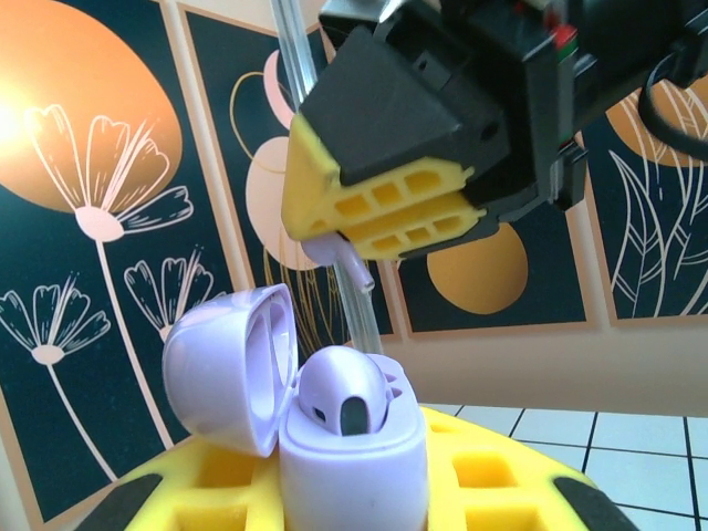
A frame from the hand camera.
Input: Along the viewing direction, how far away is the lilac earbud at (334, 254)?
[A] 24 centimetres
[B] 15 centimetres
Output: B
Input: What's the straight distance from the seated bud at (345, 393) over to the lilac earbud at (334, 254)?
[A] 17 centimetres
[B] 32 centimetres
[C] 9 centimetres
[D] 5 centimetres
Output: C
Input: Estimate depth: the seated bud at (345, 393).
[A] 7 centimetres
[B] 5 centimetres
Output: A
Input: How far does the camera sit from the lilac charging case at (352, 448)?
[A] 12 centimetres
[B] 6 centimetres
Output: B
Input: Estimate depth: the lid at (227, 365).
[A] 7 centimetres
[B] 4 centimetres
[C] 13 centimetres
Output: A
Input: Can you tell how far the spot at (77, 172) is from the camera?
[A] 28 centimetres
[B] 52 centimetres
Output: B
